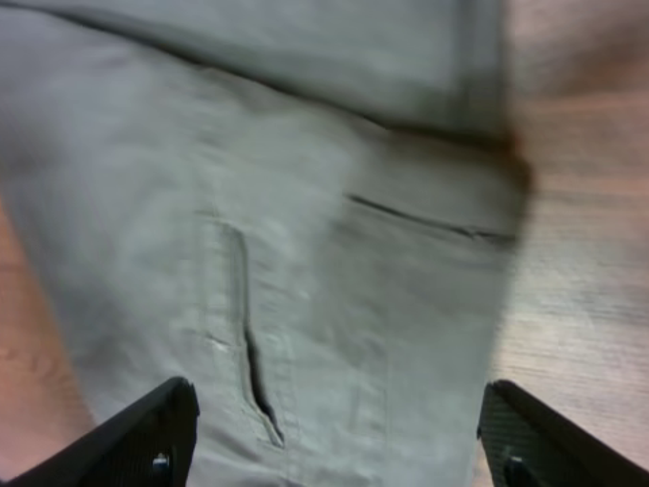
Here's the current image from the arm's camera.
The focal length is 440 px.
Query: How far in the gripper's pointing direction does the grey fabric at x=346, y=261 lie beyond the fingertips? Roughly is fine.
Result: 9 cm
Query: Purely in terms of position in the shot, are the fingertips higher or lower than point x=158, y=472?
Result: higher
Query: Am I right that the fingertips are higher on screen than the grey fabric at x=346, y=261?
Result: no
